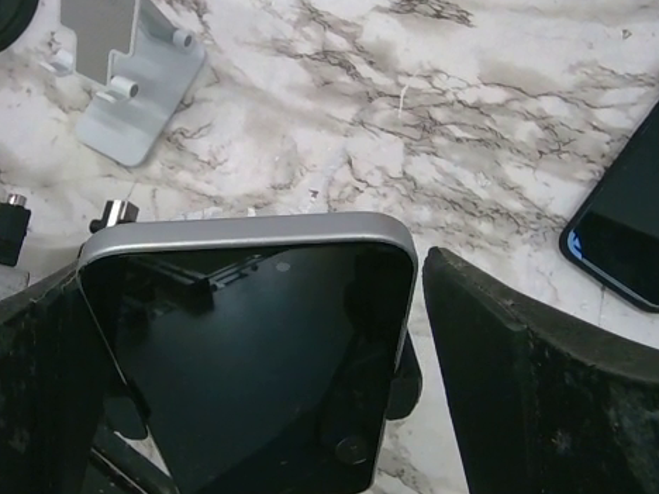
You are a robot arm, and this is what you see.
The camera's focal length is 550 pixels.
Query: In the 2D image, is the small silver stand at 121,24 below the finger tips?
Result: No.
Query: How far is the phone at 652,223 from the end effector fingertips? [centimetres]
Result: I estimate 29.6 cm.
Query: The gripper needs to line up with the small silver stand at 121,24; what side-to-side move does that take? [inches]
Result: That's 3.9 in left.
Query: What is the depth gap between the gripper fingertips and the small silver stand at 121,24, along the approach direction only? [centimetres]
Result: About 21.9 cm along the axis.
